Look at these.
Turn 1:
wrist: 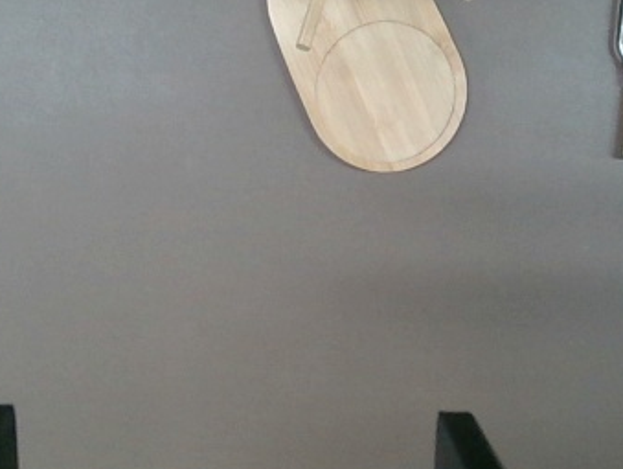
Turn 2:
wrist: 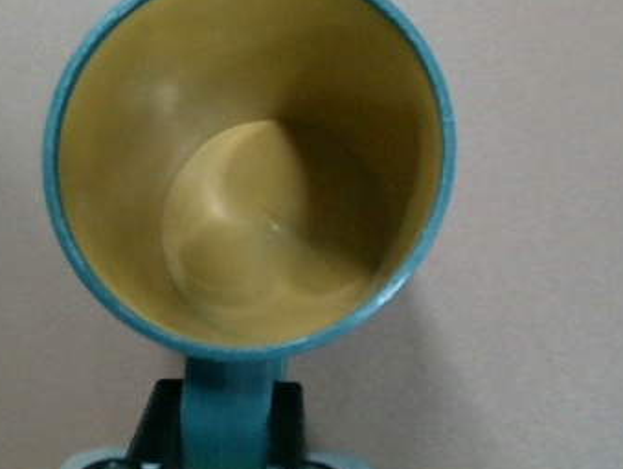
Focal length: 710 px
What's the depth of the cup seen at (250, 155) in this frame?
roughly 23 centimeters
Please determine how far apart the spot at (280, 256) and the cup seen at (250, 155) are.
roughly 4 centimeters
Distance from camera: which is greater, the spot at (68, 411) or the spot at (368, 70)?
the spot at (68, 411)
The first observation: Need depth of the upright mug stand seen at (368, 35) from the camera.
roughly 59 centimeters
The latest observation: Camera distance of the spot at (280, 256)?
roughly 23 centimeters
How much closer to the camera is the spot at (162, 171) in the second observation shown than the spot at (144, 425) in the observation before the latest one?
44 centimeters
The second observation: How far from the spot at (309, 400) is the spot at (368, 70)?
roughly 11 centimeters
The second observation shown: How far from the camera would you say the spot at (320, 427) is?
roughly 22 centimeters
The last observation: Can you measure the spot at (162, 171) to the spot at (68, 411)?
roughly 8 centimeters
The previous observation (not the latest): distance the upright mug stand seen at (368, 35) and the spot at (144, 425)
roughly 40 centimeters
